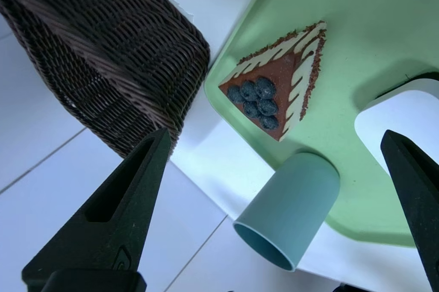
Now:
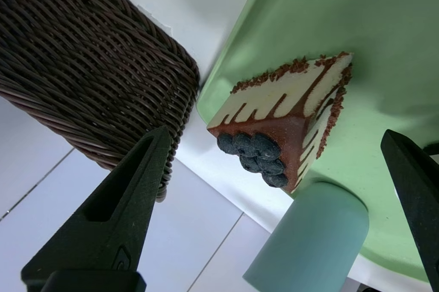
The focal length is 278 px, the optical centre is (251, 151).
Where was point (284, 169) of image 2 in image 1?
[276, 110]
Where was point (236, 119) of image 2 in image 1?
[243, 72]
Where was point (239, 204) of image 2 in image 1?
[223, 204]
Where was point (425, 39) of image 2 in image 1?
[370, 10]
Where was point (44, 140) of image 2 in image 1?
[42, 130]
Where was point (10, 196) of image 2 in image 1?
[1, 180]
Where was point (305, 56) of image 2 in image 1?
[296, 29]
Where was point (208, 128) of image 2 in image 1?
[219, 85]
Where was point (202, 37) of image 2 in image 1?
[218, 22]
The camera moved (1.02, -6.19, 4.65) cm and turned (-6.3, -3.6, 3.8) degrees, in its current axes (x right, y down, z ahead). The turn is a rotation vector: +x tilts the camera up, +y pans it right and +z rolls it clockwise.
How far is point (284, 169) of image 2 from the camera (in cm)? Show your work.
In image 1: (276, 110)
Lens distortion: small
With the camera's turn undone = (276, 110) rotated by (6.3, 3.6, -3.8) degrees = (291, 75)
Shift in y = 75 - 169 = -94 px
Pixels from centre = 75 - 151 = -76 px
Depth = (focal length * move down - pixels from centre * move ahead) / shift = (278 * (-6.19) - (-76) * 4.65) / (-94) = (-1720.82 - (-353.4)) / (-94) = -1367.42 / (-94) = 14.5 cm
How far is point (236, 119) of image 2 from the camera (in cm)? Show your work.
In image 1: (243, 72)
Lens distortion: small
With the camera's turn undone = (243, 72) rotated by (6.3, 3.6, -3.8) degrees = (254, 38)
Shift in y = 38 - 119 = -81 px
Pixels from centre = 38 - 151 = -113 px
Depth = (focal length * move down - pixels from centre * move ahead) / shift = (278 * (-6.19) - (-113) * 4.65) / (-81) = (-1720.82 - (-525.45)) / (-81) = -1195.37 / (-81) = 14.8 cm
